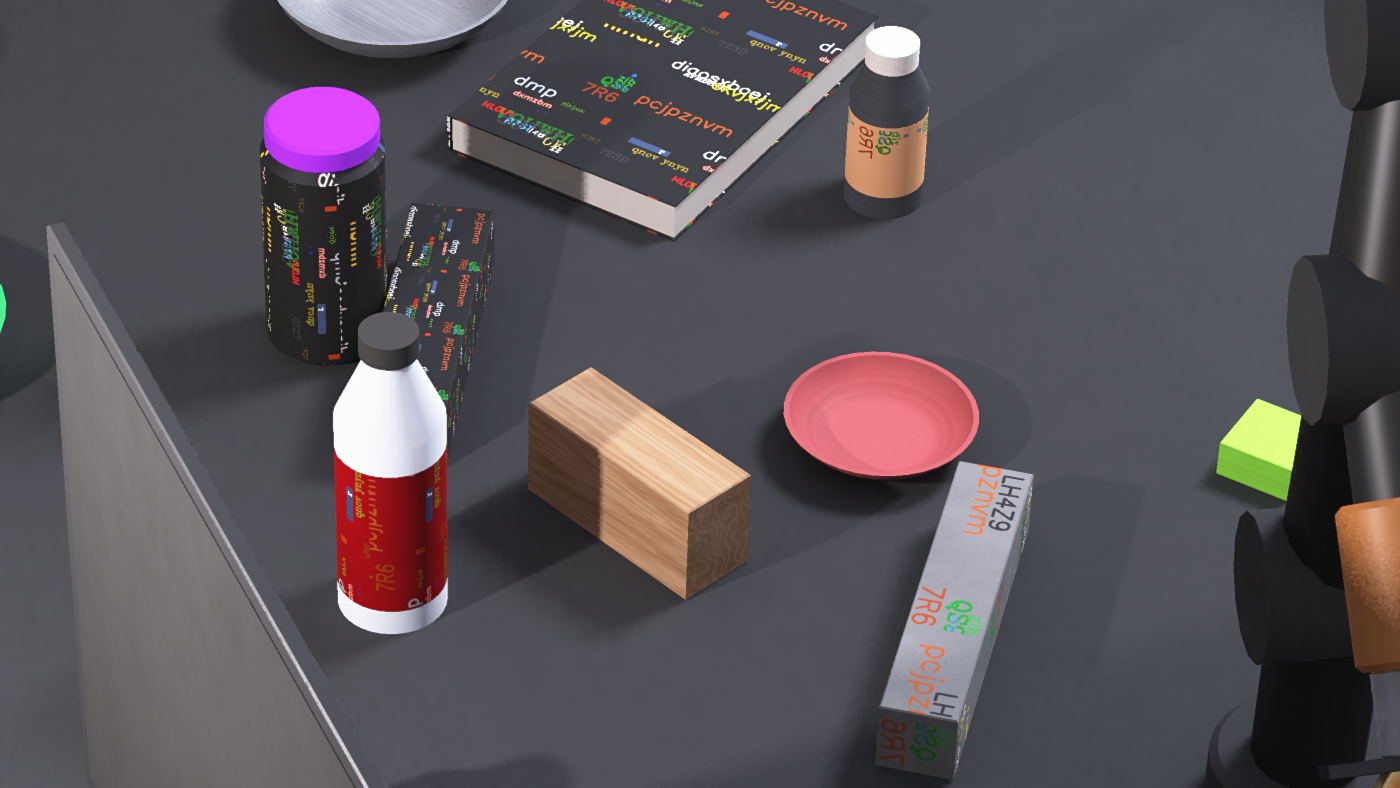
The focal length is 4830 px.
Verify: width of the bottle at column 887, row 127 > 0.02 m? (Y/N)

Y.

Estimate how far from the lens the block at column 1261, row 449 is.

2.55 m.

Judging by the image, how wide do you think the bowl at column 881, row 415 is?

0.10 m.

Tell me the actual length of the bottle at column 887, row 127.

0.11 m.

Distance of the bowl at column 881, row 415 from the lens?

2.59 m.

